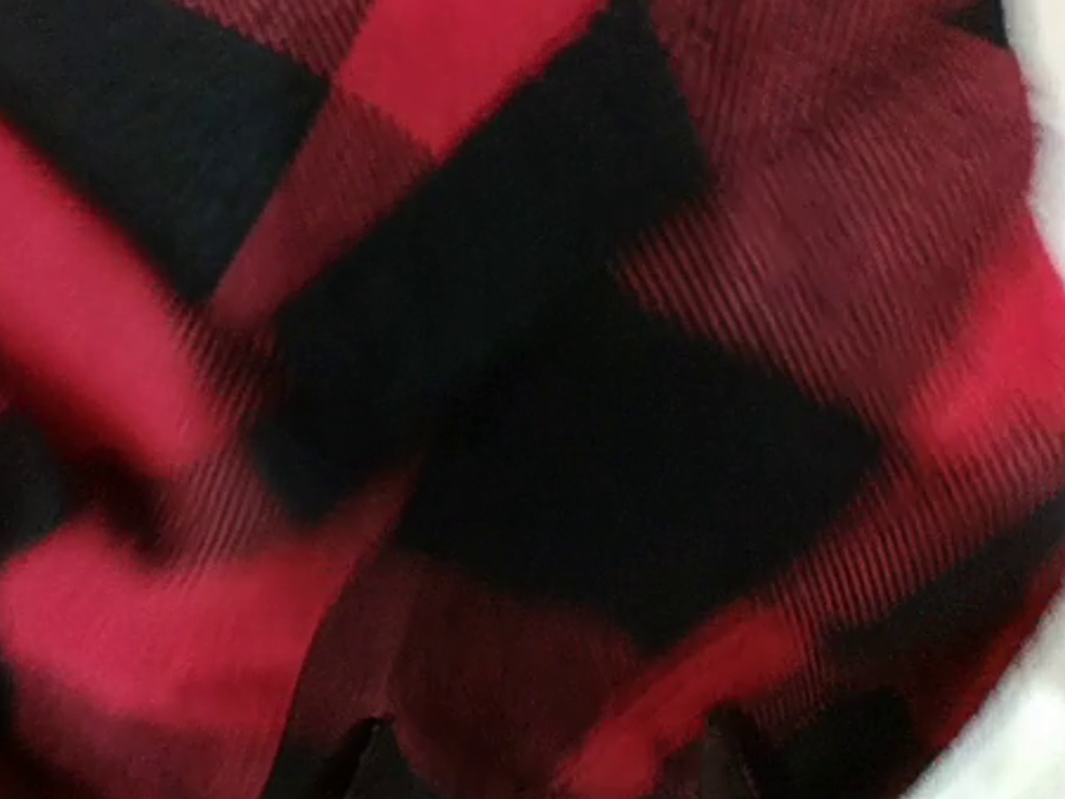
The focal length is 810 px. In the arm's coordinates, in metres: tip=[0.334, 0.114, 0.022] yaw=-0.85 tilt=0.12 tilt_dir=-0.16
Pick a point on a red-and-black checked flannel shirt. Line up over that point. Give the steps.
Red-and-black checked flannel shirt: pixel (414, 256)
Spot straight below the gripper: (540, 674)
Offset right in the image ≈ -0.012 m
Offset up in the image ≈ 0.060 m
Image right, in the arm's axes = (cos(yaw), sin(yaw)) = (cos(-0.85), sin(-0.85)) = (0.660, -0.751)
Image up, in the arm's axes = (-sin(yaw), cos(yaw)) = (0.751, 0.660)
Move = offset right · image right + offset up · image up = -0.012 · (0.660, -0.751) + 0.060 · (0.751, 0.660) = (0.037, 0.049) m
Goal = tip + move = (0.334, 0.114) + (0.037, 0.049) = (0.371, 0.163) m
Length of the move = √(0.037² + 0.049²) = 0.061 m
Lined up already (within 0.02 m)? 0.061 ≥ 0.02, so no
